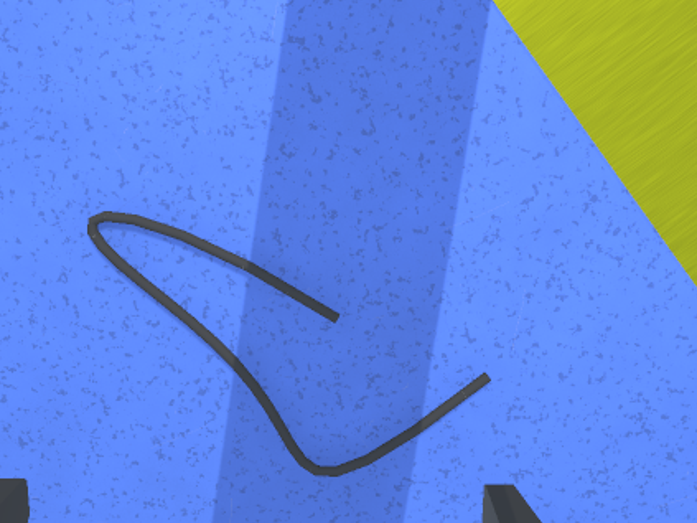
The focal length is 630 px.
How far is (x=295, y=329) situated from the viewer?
0.30 metres

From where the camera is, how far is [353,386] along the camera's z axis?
0.31 meters

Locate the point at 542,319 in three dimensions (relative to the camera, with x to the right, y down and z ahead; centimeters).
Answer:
(9.2, 2.7, 30.0)

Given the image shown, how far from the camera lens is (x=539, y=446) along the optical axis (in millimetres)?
318

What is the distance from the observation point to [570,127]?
0.908 ft

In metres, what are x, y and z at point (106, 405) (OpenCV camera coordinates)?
(-0.119, 0.070, 0.318)

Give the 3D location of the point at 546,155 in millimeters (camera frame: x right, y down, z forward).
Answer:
(89, -48, 280)

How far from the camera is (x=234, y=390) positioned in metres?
0.31

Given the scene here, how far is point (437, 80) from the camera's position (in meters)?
0.27

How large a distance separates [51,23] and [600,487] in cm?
33.8

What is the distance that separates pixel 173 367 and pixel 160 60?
0.473 ft

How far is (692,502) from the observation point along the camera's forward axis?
32.4 centimetres

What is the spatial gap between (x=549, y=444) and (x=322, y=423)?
4.43 inches

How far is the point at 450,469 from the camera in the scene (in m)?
0.32

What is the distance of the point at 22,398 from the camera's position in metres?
0.32
